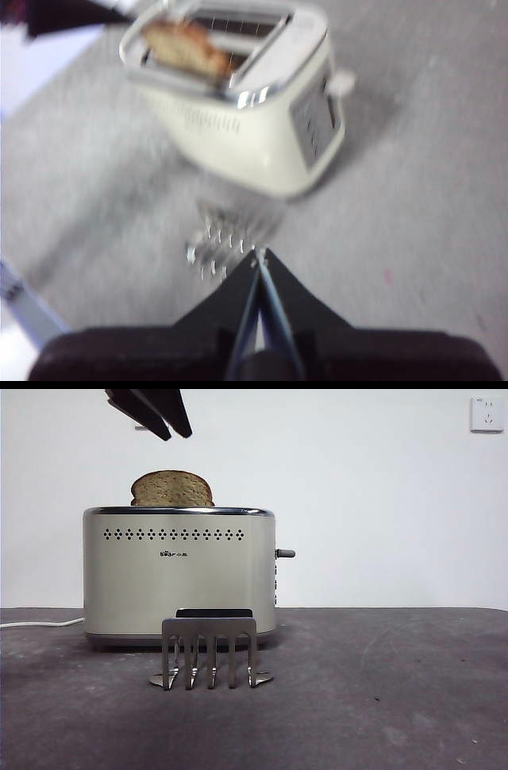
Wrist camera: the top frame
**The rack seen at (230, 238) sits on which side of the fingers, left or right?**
Left

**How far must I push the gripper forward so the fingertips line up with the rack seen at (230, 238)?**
31.1 centimeters

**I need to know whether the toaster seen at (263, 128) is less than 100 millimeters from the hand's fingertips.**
No

